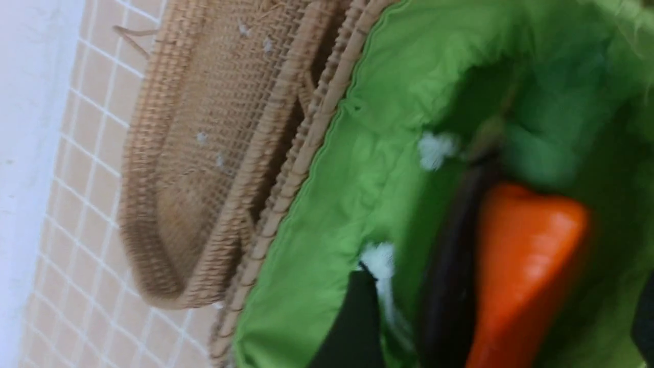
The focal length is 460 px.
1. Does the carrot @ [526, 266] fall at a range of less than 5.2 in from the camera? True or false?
False
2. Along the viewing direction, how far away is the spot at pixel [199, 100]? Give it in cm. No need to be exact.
Roughly 34 cm
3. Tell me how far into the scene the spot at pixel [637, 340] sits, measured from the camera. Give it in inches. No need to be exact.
Roughly 5 in
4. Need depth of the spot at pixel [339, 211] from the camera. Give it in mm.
Roughly 235 mm
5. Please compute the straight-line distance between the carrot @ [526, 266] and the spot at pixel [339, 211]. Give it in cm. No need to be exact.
Roughly 9 cm
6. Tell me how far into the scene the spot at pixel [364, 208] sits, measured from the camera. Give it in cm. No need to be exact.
Roughly 24 cm
